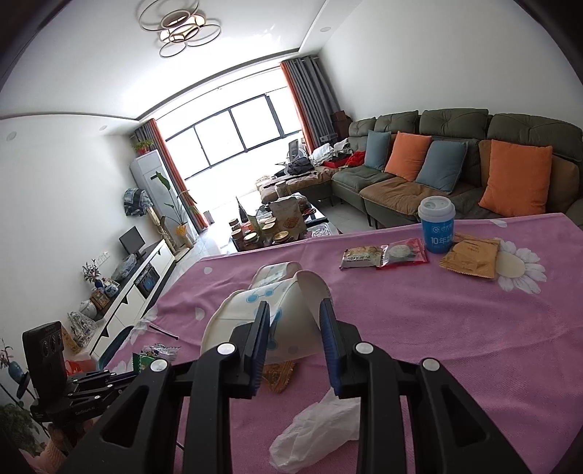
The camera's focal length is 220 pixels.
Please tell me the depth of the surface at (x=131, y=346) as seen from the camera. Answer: About 329 millimetres
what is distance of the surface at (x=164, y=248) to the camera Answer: About 2620 millimetres
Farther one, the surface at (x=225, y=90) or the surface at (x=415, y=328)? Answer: The surface at (x=225, y=90)
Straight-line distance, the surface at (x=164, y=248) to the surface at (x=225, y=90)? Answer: About 2967 millimetres
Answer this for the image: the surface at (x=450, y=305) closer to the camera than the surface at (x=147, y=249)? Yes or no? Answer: Yes
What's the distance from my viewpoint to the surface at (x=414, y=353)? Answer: About 182 millimetres
